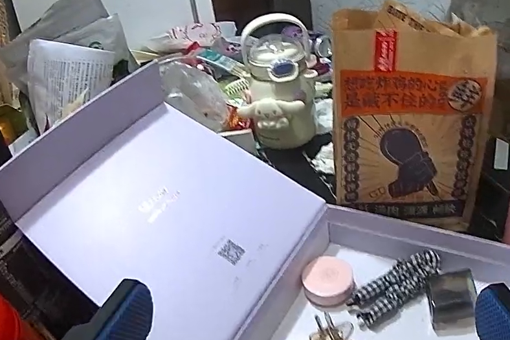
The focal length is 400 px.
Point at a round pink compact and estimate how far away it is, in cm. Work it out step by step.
Position in the image: (328, 278)
Endpoints: (302, 281), (353, 281)
Apparent size = 353 − 302 = 51 px
True size ≈ 5.0 cm
Depth = focal length × true size ÷ apparent size = 400 × 5.0 ÷ 51 = 39.2 cm
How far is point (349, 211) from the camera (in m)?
0.41
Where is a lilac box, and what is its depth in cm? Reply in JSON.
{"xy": [130, 188], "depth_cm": 35.4}
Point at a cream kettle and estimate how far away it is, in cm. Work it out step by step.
Position in the image: (281, 97)
Endpoints: (250, 80), (314, 80)
Apparent size = 314 − 250 = 64 px
True size ≈ 9.0 cm
Depth = focal length × true size ÷ apparent size = 400 × 9.0 ÷ 64 = 56.2 cm
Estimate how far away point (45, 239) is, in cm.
29.2
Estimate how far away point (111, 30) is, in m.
0.52
